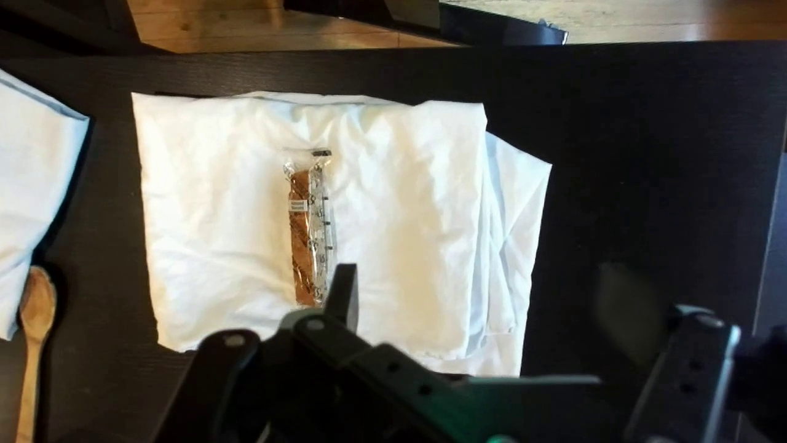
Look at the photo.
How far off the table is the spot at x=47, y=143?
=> about 15 millimeters
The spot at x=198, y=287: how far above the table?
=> about 20 millimeters
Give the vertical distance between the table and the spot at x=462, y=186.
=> about 26 millimeters
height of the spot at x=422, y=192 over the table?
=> about 21 millimeters
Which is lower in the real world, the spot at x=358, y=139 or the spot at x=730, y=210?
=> the spot at x=730, y=210
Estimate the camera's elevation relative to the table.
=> about 428 millimeters
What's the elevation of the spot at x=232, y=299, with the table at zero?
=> about 23 millimeters
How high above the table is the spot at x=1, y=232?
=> about 23 millimeters
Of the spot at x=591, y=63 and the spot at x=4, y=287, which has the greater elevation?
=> the spot at x=4, y=287
